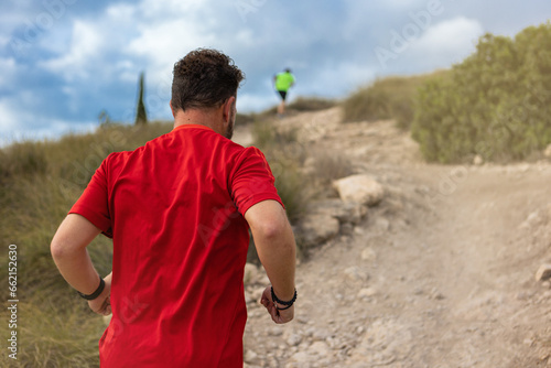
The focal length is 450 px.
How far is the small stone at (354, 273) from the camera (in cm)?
491.8
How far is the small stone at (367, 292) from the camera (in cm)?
461.5
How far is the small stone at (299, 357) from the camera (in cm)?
370.7
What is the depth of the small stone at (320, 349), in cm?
381.8
